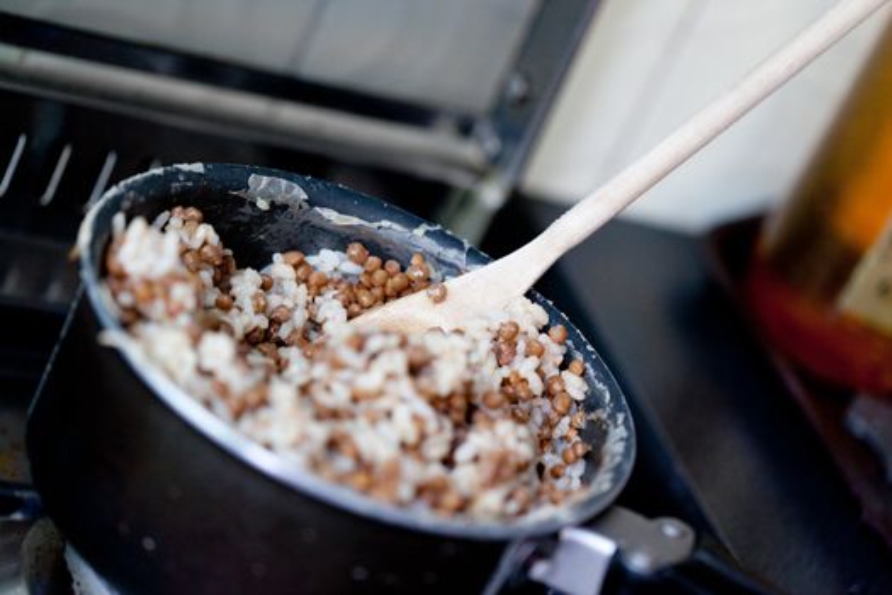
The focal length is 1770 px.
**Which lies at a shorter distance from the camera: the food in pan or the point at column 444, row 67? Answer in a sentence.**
Looking at the food in pan and the point at column 444, row 67, what sits nearer the lens is the food in pan.

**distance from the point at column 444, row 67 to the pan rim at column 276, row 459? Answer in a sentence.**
A straight line from the point at column 444, row 67 to the pan rim at column 276, row 459 would be 13.1 inches long.

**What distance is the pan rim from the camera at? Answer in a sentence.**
The pan rim has a depth from the camera of 18.3 inches.

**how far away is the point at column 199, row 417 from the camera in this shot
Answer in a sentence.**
Seen from the camera, the point at column 199, row 417 lies at a depth of 18.4 inches.

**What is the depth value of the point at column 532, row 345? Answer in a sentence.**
In camera coordinates, the point at column 532, row 345 has a depth of 22.5 inches.

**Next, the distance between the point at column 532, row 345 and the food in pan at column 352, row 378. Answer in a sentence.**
Between the point at column 532, row 345 and the food in pan at column 352, row 378, the distance is 3.2 inches.

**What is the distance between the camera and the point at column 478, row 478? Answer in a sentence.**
The camera's distance to the point at column 478, row 478 comes out to 20.1 inches.

